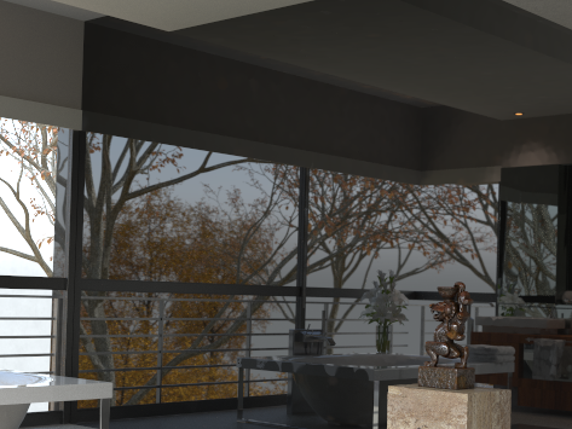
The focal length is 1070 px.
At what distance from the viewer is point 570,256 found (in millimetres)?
5313

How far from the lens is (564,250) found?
5337mm

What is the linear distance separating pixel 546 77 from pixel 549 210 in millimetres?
670

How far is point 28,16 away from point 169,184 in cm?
164

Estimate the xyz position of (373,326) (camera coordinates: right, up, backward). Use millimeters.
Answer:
(491, -637, -6064)

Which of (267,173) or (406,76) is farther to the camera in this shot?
(267,173)

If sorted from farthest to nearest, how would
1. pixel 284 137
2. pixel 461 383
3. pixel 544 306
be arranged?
pixel 284 137 → pixel 544 306 → pixel 461 383

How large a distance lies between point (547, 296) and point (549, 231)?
325mm

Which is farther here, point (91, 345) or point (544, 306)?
point (91, 345)

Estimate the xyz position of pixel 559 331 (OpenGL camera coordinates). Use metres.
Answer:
(1.34, -0.58, -5.32)

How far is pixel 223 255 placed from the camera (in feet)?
22.6

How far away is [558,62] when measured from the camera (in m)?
5.44

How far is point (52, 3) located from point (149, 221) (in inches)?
66.4

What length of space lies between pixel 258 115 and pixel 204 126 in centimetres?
48

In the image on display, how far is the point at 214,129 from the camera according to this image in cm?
702

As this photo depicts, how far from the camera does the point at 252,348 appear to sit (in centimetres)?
666

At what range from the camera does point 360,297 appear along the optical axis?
6.13 metres

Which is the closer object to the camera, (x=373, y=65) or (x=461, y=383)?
(x=461, y=383)

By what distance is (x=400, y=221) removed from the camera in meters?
5.99

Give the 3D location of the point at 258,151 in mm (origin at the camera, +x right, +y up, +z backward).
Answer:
(-176, 392, -6756)

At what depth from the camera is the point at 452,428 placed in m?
3.61

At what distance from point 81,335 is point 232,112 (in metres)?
2.11

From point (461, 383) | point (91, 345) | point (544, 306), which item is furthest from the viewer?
point (91, 345)
